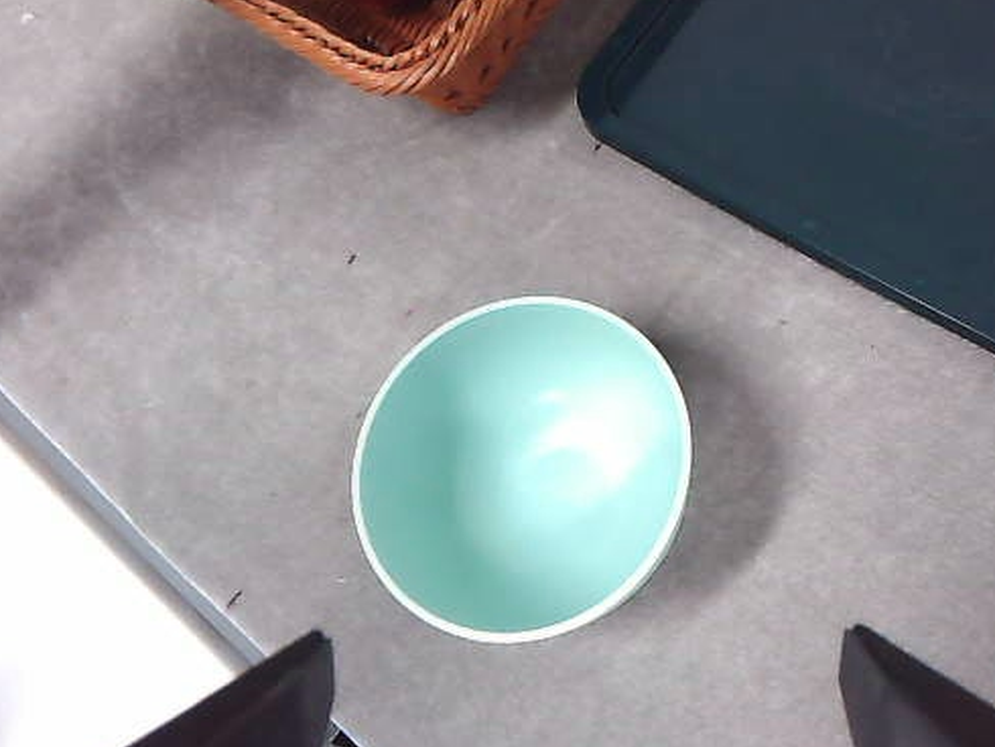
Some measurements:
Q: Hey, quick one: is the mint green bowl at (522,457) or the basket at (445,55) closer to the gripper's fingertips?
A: mint green bowl
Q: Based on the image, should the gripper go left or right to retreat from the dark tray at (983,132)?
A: left
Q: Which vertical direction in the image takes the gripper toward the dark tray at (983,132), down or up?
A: up
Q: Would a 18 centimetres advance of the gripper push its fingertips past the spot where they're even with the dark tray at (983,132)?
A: No
